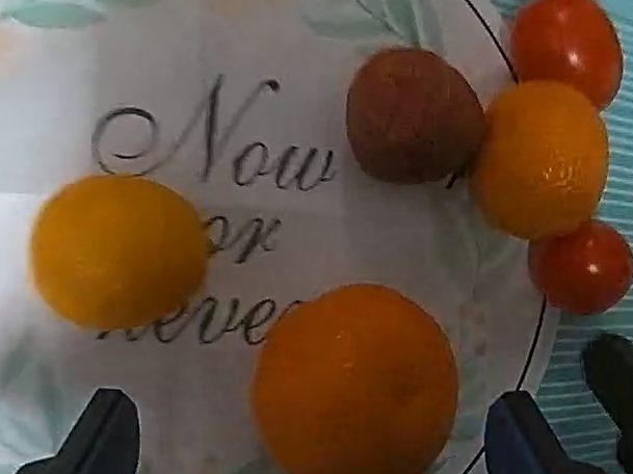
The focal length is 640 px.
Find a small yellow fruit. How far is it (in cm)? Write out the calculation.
Location: (120, 251)
Opposite edges: (29, 252), (207, 252)
Apparent size = 207 − 29 = 178 px
Physical size ≈ 3.5 cm
Distance from the camera = focal length × physical size ÷ apparent size = 640 × 3.5 ÷ 178 = 12.6 cm
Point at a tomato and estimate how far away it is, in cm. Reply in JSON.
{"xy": [564, 40], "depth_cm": 15.2}
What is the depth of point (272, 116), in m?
0.154
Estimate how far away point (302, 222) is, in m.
0.155
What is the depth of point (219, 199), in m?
0.149
